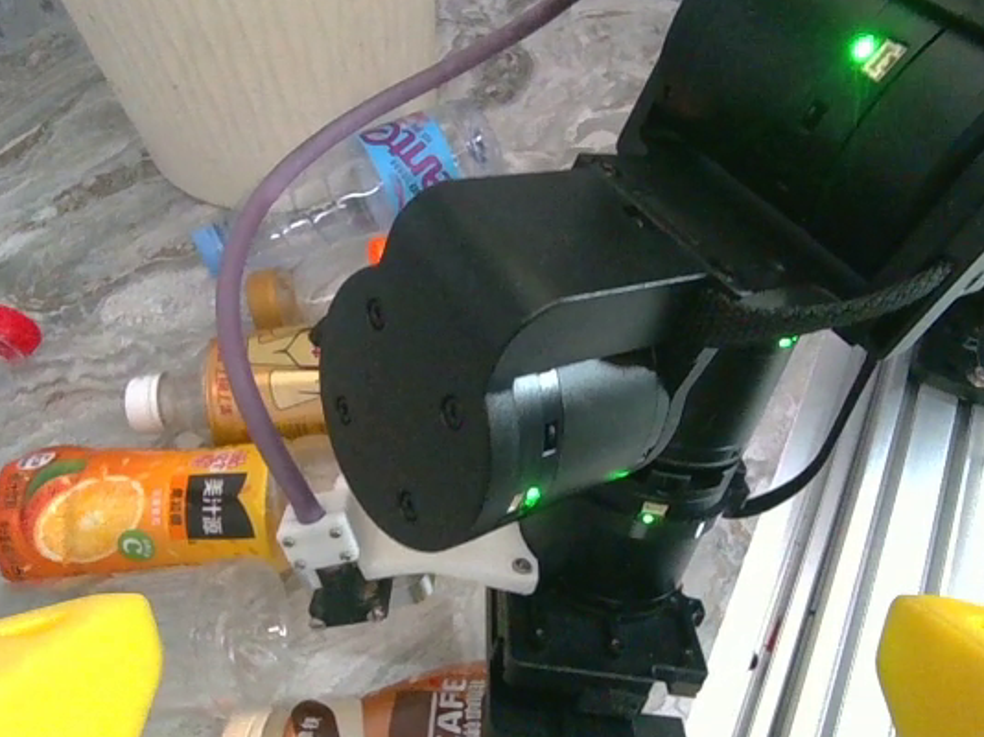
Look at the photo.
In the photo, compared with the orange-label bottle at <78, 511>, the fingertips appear lower.
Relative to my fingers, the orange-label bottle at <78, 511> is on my left.
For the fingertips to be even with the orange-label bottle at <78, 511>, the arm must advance 185 mm.
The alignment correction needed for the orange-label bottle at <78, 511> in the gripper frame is 192 mm to the left and 122 mm down.
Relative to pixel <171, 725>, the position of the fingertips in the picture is higher.
